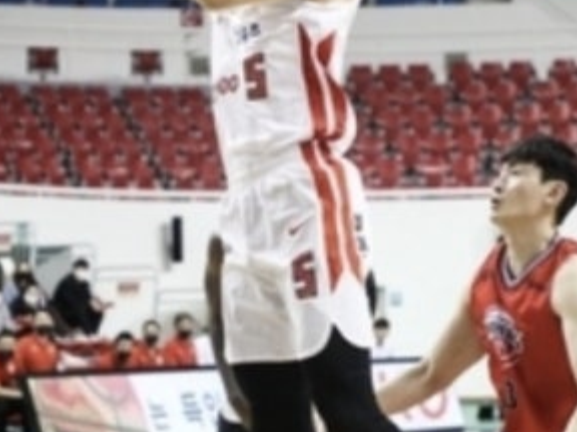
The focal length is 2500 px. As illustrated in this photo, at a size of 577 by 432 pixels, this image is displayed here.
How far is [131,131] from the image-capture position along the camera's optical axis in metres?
33.9

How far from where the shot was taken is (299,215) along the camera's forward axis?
23.1ft

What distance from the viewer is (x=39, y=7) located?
35.7 m

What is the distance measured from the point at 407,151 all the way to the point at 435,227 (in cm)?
203

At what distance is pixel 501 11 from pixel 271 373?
99.1ft

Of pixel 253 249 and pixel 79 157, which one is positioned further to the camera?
pixel 79 157

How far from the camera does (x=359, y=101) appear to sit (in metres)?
35.6

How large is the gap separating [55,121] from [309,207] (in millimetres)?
26690

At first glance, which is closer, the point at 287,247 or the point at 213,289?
the point at 287,247

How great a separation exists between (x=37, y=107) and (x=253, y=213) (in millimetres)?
26850

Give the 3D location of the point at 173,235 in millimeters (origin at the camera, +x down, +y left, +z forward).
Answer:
(239, 1447, 31407)

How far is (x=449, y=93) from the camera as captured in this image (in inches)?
1394

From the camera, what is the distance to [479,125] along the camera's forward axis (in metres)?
34.4

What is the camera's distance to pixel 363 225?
7151 mm

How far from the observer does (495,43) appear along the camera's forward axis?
1442 inches

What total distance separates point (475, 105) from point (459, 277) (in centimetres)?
335

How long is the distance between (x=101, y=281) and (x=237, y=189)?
23.6 meters

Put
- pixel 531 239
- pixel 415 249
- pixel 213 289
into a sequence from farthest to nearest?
1. pixel 415 249
2. pixel 213 289
3. pixel 531 239

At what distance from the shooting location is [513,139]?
34.2 m

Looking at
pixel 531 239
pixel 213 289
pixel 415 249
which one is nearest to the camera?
pixel 531 239

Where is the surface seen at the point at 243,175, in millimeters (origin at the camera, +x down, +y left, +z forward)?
(-117, 128, 7110)

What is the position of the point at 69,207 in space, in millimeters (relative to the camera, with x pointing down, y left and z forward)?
(-110, 2694, 30658)

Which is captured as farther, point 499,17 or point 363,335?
point 499,17
